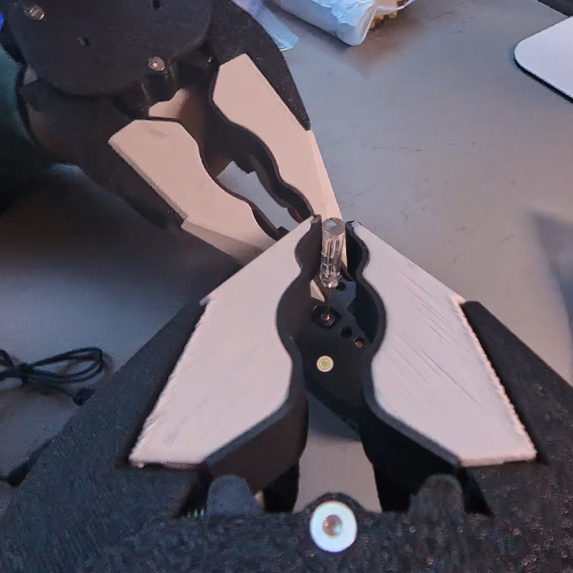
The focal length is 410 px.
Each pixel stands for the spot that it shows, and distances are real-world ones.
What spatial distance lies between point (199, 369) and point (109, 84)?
12.6cm

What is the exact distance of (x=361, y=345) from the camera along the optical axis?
0.619 feet

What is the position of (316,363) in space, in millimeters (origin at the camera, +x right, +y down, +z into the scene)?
(15, 34, 186)

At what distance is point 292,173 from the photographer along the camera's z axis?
0.538ft

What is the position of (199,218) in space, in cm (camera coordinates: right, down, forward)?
(-3.1, -2.7, 16.1)

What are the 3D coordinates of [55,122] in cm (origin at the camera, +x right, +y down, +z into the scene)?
(-8.2, -6.1, 15.8)

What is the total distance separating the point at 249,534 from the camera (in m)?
0.054

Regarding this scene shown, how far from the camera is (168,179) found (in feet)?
0.527

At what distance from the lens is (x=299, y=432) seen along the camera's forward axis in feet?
0.245

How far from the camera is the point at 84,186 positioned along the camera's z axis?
0.299 metres

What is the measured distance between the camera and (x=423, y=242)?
0.235 metres

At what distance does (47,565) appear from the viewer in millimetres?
58

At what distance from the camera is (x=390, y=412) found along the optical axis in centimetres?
7.0
